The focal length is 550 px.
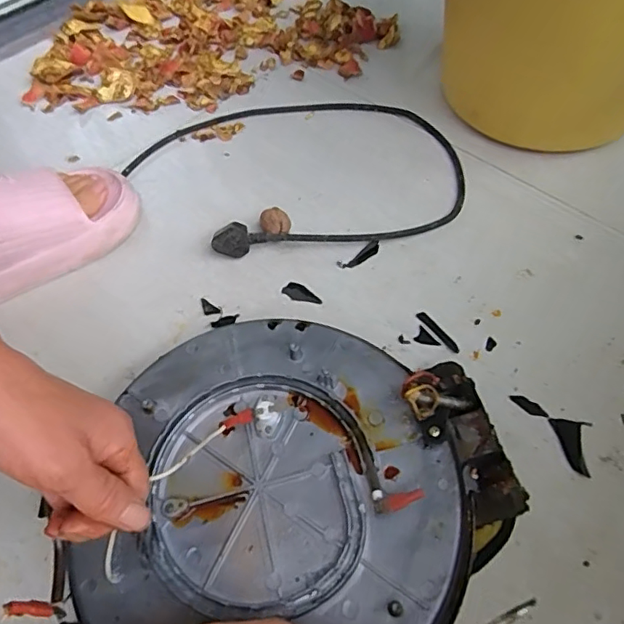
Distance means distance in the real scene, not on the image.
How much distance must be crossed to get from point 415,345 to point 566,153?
0.30 m

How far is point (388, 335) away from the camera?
487 millimetres

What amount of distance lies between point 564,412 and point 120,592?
344mm

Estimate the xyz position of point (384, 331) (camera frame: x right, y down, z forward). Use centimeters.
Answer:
(6.4, 1.7, 48.9)

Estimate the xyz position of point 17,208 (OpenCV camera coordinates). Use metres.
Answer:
(-0.272, -0.096, 0.499)

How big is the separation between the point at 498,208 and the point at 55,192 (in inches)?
17.68

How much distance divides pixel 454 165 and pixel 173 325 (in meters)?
0.35

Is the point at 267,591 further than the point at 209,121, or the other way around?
the point at 209,121

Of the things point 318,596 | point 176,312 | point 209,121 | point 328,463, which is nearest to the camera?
point 318,596

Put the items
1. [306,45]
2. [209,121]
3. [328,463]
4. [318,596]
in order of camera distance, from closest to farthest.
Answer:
[318,596]
[328,463]
[209,121]
[306,45]

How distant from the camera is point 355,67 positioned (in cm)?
72.3

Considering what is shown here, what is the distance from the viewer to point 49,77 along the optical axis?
2.389ft

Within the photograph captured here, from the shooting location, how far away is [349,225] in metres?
0.56

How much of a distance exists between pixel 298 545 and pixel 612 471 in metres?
0.24

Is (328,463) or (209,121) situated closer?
(328,463)

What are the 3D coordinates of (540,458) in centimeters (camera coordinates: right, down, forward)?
(17.1, 10.9, 42.0)

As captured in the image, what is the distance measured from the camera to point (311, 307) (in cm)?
51.0

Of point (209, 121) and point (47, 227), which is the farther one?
point (209, 121)

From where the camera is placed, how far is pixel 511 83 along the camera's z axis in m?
0.57

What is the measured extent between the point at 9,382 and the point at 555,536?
360 millimetres

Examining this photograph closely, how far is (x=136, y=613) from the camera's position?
1.136 feet

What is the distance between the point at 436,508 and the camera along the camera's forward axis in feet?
1.18

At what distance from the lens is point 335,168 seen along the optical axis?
0.62m
